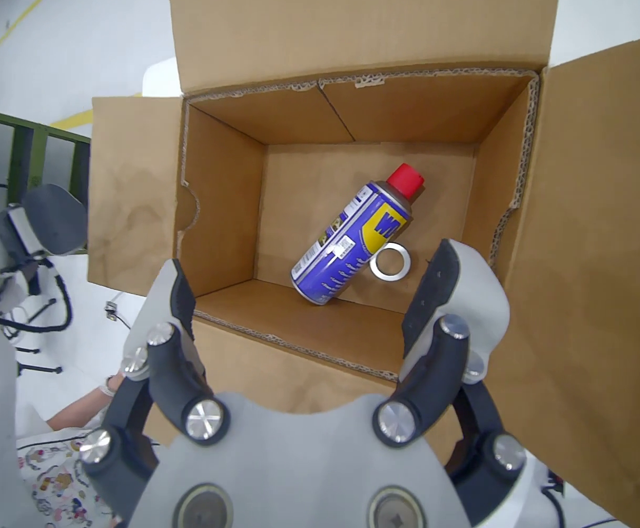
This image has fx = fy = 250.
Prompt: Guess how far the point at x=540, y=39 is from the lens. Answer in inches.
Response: 5.2 inches

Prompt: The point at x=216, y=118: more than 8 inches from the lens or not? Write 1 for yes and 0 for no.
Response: 1

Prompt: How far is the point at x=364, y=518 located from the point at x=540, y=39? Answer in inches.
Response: 9.4 inches

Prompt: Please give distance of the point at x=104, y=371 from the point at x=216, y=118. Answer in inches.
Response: 83.0 inches

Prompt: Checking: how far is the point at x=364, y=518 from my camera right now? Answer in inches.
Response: 1.8 inches

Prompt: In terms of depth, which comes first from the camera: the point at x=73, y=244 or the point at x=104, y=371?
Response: the point at x=73, y=244

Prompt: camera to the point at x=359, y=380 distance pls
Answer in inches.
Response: 8.2 inches

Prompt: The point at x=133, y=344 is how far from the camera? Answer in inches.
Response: 3.3 inches

